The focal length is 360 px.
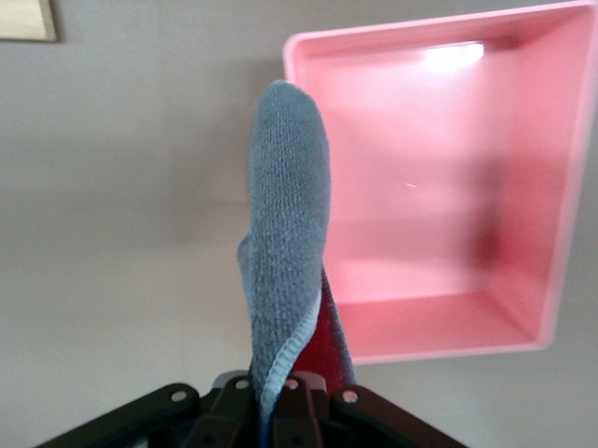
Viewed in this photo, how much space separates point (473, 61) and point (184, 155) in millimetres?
325

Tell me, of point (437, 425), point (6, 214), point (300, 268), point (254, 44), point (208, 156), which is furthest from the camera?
point (437, 425)

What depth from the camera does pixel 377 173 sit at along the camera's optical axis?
16.20 inches

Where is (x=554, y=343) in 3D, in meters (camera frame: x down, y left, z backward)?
(0.163, -0.350, -0.496)

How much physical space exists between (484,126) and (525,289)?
183mm

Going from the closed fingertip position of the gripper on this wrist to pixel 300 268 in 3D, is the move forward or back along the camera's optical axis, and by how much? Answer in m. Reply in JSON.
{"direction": "back", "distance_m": 0.034}

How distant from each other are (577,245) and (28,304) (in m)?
0.714

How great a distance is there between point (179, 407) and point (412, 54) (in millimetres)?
379

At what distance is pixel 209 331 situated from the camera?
0.494 meters

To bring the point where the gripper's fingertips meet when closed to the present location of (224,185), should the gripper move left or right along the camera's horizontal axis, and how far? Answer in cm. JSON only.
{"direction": "left", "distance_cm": 7.8}

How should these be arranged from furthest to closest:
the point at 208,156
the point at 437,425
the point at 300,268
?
1. the point at 437,425
2. the point at 208,156
3. the point at 300,268

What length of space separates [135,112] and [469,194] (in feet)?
1.271

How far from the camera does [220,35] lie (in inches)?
14.37

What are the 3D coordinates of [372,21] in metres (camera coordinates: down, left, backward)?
(-0.205, -0.071, -0.360)

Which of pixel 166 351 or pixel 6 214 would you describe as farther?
pixel 166 351

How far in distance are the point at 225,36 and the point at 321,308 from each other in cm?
31.5

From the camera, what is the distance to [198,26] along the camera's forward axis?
0.362 m

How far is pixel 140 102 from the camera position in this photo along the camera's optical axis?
389 mm

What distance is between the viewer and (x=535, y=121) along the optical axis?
0.347 meters

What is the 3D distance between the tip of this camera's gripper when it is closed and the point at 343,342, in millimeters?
32

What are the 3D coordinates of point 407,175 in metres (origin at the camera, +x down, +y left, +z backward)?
(-0.058, -0.121, -0.412)

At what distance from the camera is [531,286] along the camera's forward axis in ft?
1.245

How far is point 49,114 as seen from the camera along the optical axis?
0.394 metres

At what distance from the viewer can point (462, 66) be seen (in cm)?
37.1

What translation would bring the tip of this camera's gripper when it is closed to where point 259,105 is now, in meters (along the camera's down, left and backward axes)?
(-0.117, 0.009, -0.007)

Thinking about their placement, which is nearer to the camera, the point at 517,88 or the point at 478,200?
the point at 517,88
